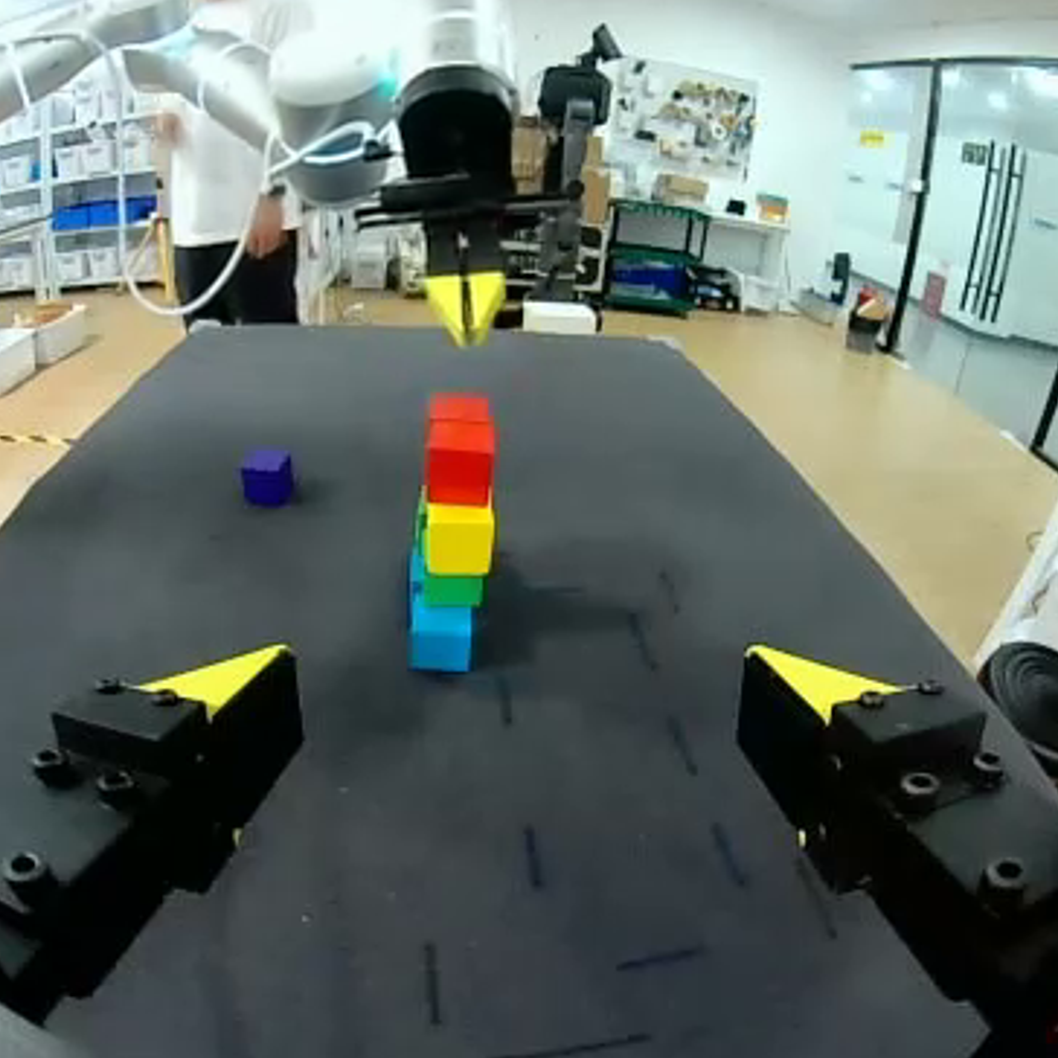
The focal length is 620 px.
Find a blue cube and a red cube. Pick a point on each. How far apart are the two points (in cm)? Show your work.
Blue cube: pixel (443, 629), depth ~ 29.4 cm
Red cube: pixel (460, 449), depth ~ 27.7 cm
Difference across the image ~ 9.1 cm
Depth difference = 29.4 - 27.7 = 1.7 cm
Distance = sqrt(difference across the image**2 + depth difference**2) = sqrt(9.1**2 + 1.7**2) = 9.3 cm
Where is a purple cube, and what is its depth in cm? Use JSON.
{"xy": [268, 475], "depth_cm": 40.7}
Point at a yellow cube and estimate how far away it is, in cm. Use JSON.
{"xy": [460, 533], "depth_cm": 28.0}
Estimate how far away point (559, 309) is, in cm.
271.1
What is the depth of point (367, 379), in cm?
64.5
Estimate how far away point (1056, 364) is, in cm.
256.3
